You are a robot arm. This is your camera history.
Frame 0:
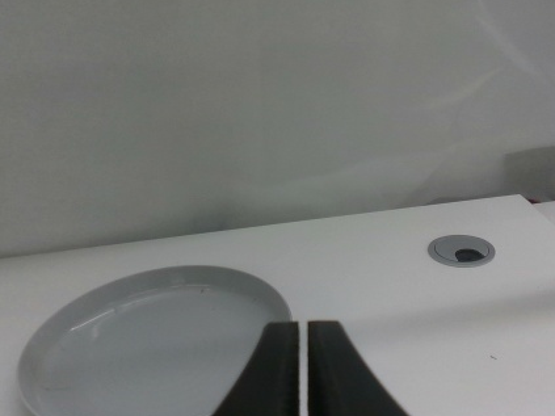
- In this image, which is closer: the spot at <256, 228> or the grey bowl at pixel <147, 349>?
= grey bowl at pixel <147, 349>
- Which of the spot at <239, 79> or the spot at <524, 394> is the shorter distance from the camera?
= spot at <524, 394>
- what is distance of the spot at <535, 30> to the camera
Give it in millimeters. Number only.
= 610
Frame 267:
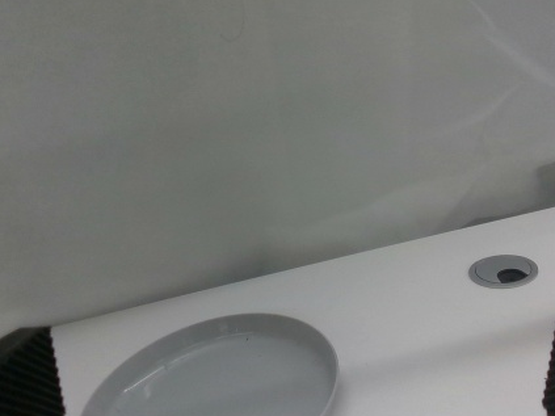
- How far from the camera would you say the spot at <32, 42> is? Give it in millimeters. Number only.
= 532
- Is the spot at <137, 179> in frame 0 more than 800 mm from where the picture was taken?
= No
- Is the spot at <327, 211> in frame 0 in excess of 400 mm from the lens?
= Yes
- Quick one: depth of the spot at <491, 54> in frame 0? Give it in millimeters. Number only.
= 610
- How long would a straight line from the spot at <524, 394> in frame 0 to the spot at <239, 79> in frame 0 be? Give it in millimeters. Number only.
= 363
